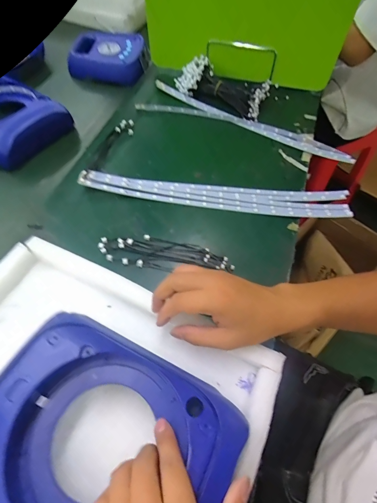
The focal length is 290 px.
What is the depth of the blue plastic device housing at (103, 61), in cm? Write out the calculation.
Edge pixels: (67, 56), (150, 60)
Real span ≈ 20.3 cm
Span in pixels = √((150 − 67)² + (60 − 56)²) = 83 px
Depth = focal length × real span / span in pixels = 290 × 20.3 / 83 = 70.9 cm
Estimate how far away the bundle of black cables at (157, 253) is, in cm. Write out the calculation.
Edge pixels: (98, 249), (234, 267)
Real span ≈ 20.2 cm
Span in pixels = √((234 − 98)² + (267 − 249)²) = 137 px
Depth = focal length × real span / span in pixels = 290 × 20.2 / 137 = 42.8 cm
